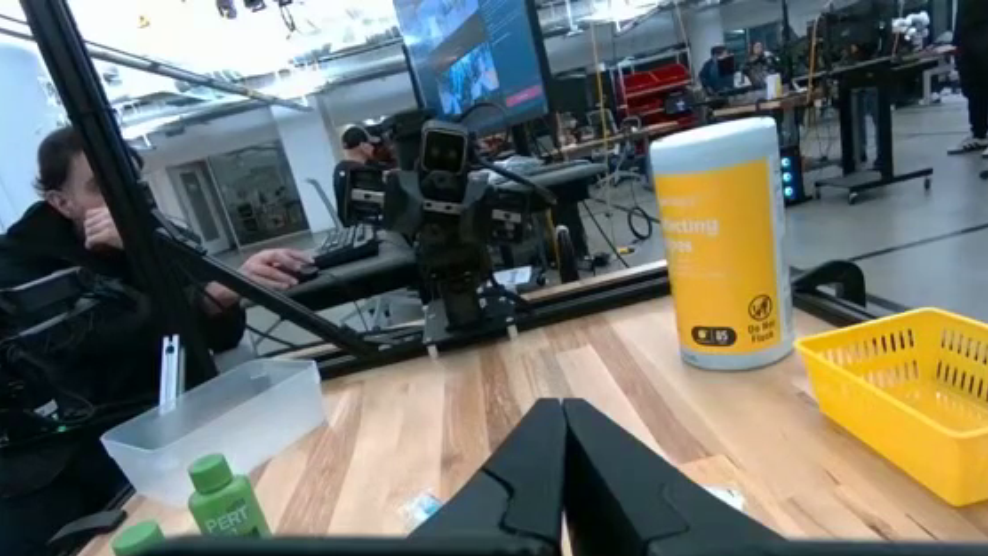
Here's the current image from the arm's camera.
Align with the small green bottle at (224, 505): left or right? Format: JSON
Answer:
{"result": "left"}
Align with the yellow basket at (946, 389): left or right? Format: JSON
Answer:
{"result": "right"}
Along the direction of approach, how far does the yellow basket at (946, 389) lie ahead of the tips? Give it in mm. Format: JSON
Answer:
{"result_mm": 272}
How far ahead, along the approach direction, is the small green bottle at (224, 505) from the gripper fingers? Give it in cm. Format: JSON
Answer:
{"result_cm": 20.6}
